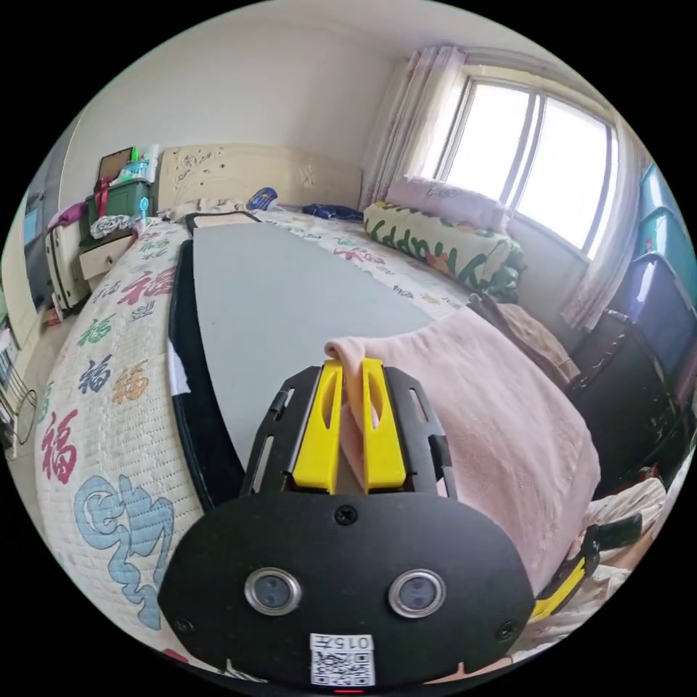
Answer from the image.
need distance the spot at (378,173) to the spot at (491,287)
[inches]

78.9 inches

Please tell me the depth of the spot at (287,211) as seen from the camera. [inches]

71.4 inches

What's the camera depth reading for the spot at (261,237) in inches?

34.9 inches

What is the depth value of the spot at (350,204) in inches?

91.9 inches

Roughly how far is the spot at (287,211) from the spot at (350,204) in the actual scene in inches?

38.8 inches

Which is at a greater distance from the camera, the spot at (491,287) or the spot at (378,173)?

the spot at (378,173)

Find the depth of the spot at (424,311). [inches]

23.6 inches

